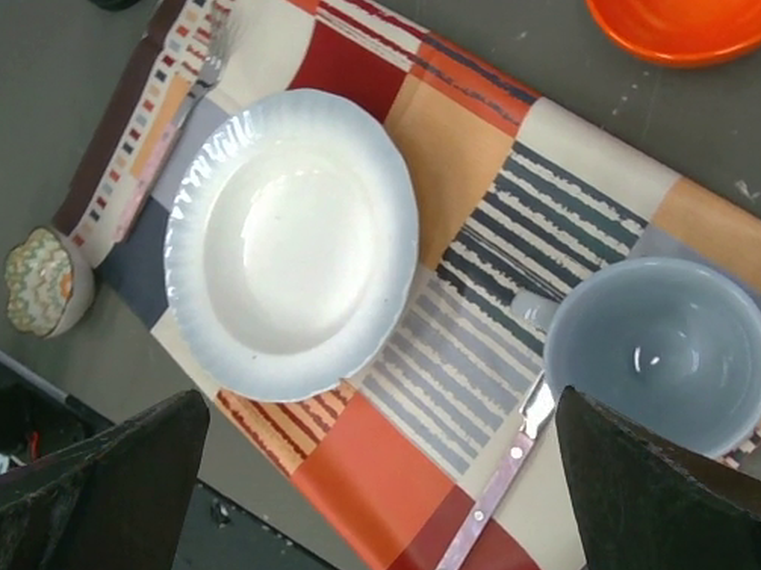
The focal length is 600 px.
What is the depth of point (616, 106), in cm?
33.9
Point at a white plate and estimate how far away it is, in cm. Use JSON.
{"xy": [294, 226], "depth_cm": 42.5}
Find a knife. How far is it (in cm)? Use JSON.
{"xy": [539, 404], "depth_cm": 34.8}
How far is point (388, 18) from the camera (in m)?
0.393
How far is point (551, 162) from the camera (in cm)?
34.4
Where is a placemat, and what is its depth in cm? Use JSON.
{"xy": [533, 200], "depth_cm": 35.3}
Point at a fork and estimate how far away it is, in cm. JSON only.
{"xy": [220, 38], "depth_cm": 47.6}
